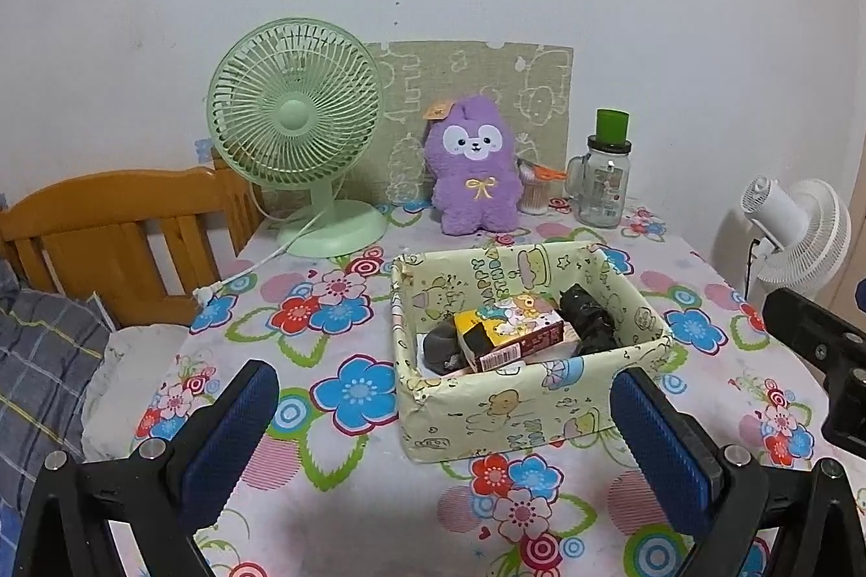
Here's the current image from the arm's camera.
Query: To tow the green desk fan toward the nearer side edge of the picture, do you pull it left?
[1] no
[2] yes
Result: [2]
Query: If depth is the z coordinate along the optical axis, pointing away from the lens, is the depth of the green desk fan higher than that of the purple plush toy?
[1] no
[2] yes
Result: [1]
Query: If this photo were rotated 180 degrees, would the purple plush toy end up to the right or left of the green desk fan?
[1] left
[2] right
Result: [1]
